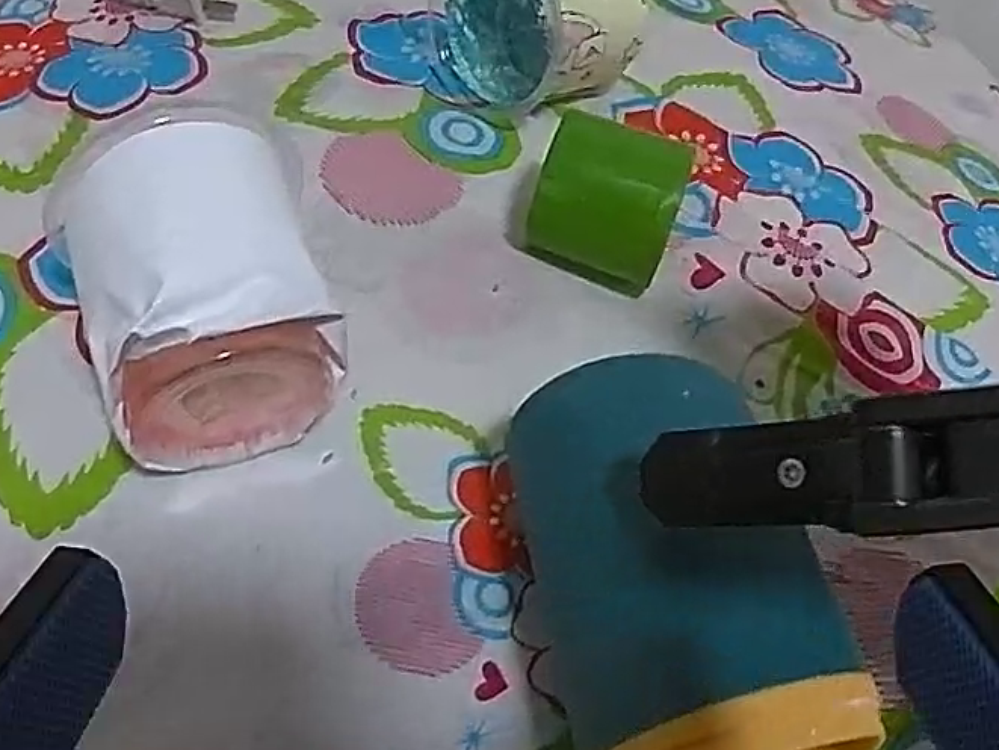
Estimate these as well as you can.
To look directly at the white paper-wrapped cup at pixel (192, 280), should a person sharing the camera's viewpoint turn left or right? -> left
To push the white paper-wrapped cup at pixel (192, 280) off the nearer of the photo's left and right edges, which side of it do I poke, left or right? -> right
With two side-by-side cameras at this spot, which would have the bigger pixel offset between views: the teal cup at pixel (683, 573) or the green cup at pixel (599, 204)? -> the teal cup
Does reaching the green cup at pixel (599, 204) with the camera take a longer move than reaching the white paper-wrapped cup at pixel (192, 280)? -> yes
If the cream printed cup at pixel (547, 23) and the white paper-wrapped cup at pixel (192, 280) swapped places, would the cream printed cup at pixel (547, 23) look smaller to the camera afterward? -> no
